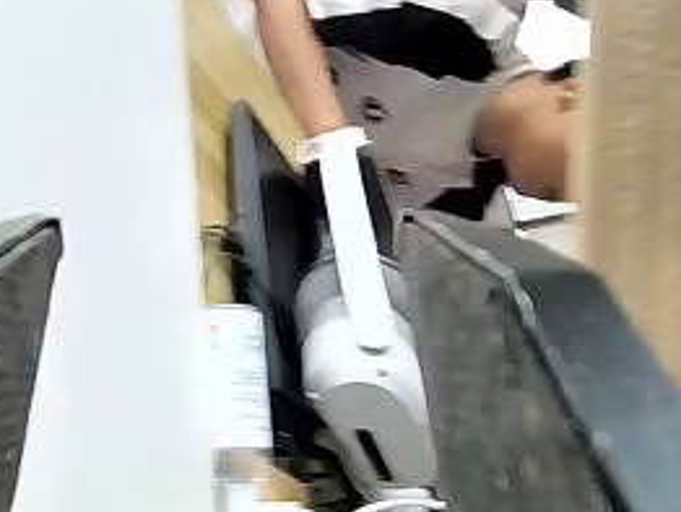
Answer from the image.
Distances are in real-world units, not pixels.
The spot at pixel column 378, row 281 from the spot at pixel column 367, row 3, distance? 50.9 cm
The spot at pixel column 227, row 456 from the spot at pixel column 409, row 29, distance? 68.8 cm
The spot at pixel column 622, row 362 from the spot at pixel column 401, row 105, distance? 103.3 cm
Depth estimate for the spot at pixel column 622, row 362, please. 6.7 cm
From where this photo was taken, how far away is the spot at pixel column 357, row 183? 63.4 cm
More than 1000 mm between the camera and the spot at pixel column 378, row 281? no
